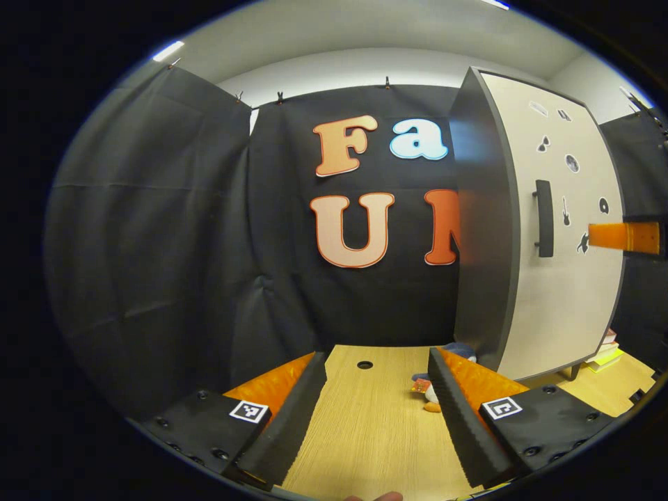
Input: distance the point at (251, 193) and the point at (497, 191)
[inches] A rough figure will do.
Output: 33 inches
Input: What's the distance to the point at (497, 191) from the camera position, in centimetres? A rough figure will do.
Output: 32 centimetres
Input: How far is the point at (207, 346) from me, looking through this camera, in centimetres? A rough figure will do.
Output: 60 centimetres
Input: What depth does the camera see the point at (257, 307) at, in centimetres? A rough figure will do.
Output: 83 centimetres
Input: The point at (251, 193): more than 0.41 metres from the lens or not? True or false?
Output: true
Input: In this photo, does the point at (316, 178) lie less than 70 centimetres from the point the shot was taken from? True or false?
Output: false
